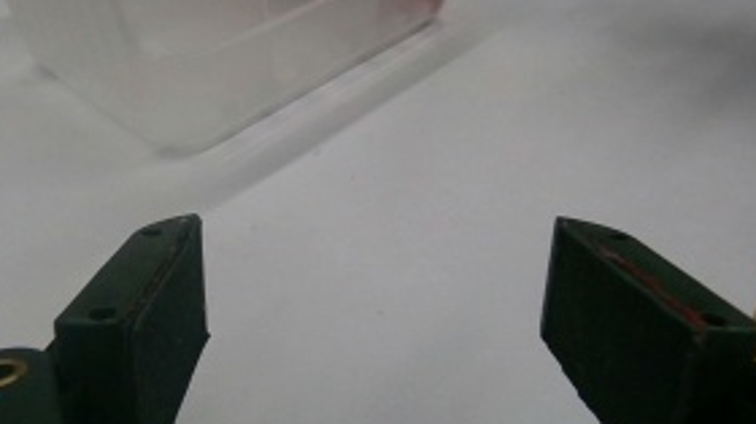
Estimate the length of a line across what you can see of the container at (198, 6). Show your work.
Real size ≈ 21.4 cm
Edge pixels: (17, 25), (422, 25)
Size in the image = 422 − 17 = 405 px
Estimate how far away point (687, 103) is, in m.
0.31
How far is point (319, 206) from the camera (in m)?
0.24
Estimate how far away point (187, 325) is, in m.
0.09
